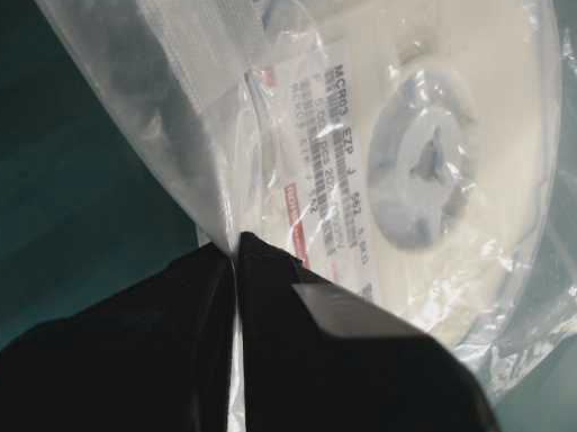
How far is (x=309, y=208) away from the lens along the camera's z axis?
0.19 metres

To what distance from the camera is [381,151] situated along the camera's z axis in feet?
0.67

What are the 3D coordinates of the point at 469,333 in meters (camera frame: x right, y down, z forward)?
(0.066, 0.043, 0.263)

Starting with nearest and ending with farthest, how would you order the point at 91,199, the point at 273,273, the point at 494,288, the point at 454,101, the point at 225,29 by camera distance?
1. the point at 273,273
2. the point at 91,199
3. the point at 225,29
4. the point at 454,101
5. the point at 494,288

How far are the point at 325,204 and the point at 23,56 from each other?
0.305 feet

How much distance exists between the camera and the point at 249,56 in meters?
0.17

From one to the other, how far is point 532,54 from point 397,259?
9.2 cm

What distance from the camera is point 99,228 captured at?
14.2 centimetres

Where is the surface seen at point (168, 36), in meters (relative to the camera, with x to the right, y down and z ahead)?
(-0.027, -0.041, 0.162)

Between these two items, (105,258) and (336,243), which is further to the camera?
(336,243)

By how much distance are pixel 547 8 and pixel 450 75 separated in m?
0.06

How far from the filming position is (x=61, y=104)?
0.13 metres

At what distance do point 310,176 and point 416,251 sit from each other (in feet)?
0.19

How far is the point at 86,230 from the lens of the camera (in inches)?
5.52

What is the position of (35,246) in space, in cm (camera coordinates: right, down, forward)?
(-4.8, 0.6, 13.3)

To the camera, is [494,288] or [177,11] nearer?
[177,11]

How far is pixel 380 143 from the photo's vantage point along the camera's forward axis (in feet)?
0.67

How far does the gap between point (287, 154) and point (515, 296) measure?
14.2 cm

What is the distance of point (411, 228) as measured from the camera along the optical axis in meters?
0.22

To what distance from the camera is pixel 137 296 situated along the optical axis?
99 mm

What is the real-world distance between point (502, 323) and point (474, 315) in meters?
0.02

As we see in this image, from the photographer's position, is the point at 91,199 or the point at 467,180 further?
the point at 467,180

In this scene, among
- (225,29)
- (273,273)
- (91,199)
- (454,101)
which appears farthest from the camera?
(454,101)
